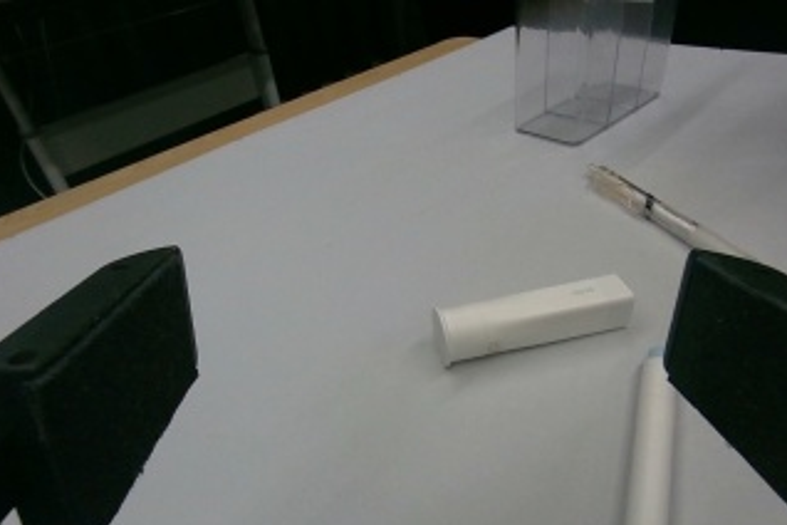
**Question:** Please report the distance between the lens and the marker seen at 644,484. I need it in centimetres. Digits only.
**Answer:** 18.2

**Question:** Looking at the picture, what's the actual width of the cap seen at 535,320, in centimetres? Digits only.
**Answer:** 2.6

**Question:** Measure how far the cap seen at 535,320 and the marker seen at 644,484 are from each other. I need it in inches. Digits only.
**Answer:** 3.2

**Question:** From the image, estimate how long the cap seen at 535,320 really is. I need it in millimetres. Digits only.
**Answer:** 91

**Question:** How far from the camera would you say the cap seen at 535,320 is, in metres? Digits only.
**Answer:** 0.239

